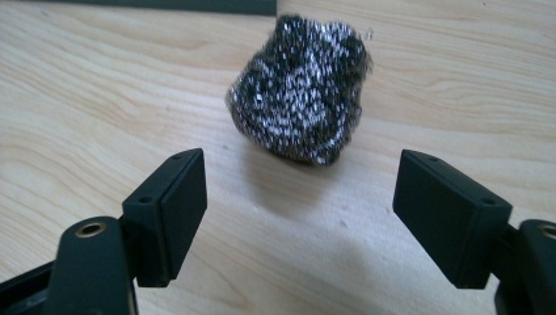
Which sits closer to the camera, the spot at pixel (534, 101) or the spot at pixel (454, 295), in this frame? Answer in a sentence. Between the spot at pixel (454, 295) and the spot at pixel (534, 101), the nearer to the camera turns out to be the spot at pixel (454, 295).
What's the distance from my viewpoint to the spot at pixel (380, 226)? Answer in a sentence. In camera coordinates, the spot at pixel (380, 226) has a depth of 0.131 metres.
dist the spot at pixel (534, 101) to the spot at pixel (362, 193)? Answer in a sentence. Taking depth into account, the spot at pixel (534, 101) and the spot at pixel (362, 193) are 0.123 metres apart.
